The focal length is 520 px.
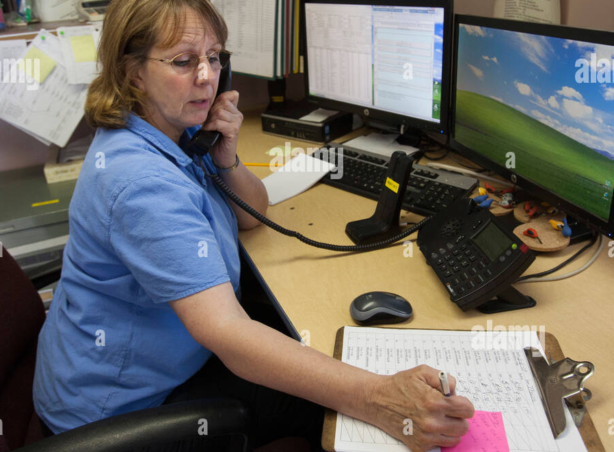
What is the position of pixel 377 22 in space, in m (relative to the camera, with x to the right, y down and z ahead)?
(0.20, -0.58, 1.46)

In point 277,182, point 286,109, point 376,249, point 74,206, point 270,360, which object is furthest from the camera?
point 286,109

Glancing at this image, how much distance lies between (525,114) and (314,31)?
2.69 feet

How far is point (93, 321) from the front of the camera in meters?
0.98

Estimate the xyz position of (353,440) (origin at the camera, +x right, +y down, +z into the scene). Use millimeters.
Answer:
(61, 283, 713)

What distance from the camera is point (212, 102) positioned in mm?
1155

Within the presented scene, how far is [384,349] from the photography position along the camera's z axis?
85 centimetres

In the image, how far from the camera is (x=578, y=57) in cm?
94

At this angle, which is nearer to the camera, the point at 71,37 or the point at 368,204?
the point at 368,204

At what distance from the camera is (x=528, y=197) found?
4.08 ft

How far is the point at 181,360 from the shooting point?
1030 millimetres

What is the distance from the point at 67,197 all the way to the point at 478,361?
1.46m

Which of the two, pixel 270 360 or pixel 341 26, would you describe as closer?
pixel 270 360

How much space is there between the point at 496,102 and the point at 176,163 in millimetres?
729

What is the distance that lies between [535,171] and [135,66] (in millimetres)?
850

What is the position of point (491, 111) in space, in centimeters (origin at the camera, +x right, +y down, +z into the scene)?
(43, -27, 121)

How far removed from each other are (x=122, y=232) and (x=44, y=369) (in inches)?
14.5

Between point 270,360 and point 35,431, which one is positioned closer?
point 270,360

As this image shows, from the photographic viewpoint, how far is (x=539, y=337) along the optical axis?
0.86 meters

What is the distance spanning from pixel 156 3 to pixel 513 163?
0.83m

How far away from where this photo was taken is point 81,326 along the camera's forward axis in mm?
973

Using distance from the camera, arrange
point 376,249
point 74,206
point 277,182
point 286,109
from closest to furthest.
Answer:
point 74,206 < point 376,249 < point 277,182 < point 286,109

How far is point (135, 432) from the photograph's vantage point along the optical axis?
0.81 metres
